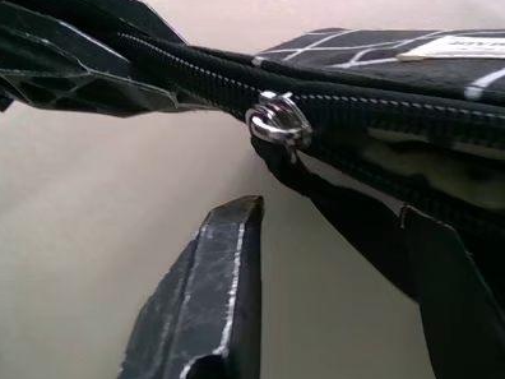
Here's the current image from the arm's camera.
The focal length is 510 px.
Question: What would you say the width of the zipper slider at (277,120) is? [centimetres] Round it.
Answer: 1 cm

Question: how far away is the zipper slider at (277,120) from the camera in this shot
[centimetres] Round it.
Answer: 9 cm

